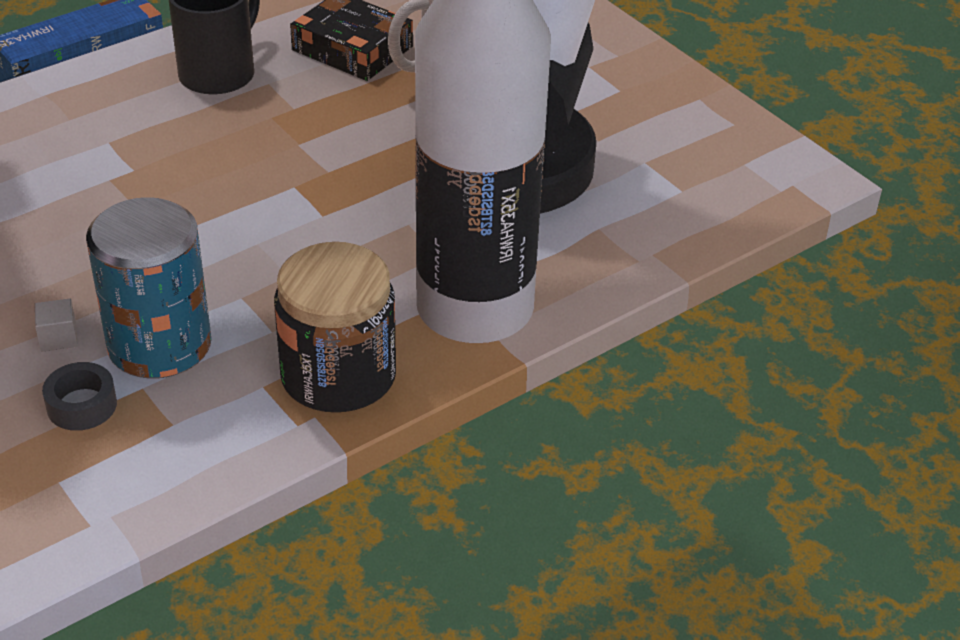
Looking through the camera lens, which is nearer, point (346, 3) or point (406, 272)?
point (406, 272)

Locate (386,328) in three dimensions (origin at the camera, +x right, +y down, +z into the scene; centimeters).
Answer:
(-6.3, 0.6, 104.7)

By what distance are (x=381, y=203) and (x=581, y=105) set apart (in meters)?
0.220

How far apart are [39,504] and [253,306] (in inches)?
8.95

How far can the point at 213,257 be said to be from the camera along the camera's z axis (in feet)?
3.928

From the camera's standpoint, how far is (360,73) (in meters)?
1.376

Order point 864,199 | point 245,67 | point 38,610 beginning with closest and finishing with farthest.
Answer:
point 38,610 < point 864,199 < point 245,67

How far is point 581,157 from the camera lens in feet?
4.083

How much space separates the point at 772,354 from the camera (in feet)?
7.871

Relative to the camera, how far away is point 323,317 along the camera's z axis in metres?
1.016

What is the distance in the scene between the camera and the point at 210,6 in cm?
137.1

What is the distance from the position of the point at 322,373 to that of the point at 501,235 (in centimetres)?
15.4

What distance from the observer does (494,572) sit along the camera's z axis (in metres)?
2.076

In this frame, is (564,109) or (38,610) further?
(564,109)

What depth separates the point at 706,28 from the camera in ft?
10.113

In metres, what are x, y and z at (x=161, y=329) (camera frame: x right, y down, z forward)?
(-0.217, 0.006, 1.065)

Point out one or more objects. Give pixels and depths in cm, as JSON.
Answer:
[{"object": "jar", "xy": [335, 327], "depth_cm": 102.2}, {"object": "cube", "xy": [55, 325], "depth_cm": 110.2}]

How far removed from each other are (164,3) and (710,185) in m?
2.063
